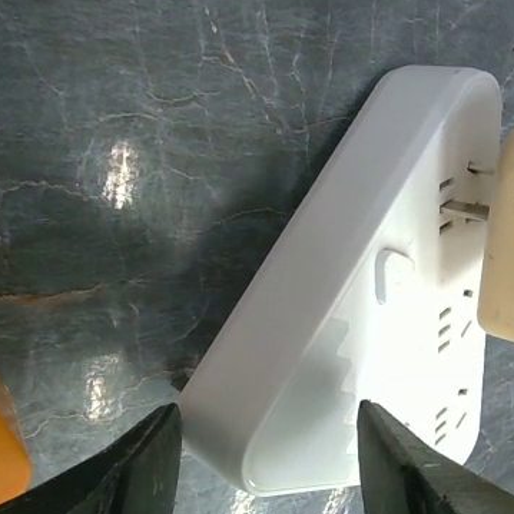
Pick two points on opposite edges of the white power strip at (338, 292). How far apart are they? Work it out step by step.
Physical size ~ 10.3 cm
Opposite edges: (324, 487), (350, 129)
Apparent size = sqrt((350 - 324)**2 + (487 - 129)**2) = 359 px
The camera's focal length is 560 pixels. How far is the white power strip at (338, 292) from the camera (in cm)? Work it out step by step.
Depth = focal length * physical size / apparent size = 560 * 10.3 / 359 = 16.1 cm
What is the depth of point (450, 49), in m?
0.182
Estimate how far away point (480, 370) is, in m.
0.204
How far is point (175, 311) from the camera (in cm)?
16.9
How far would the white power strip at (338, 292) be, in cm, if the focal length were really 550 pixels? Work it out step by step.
Depth = focal length * physical size / apparent size = 550 * 10.3 / 359 = 15.8 cm
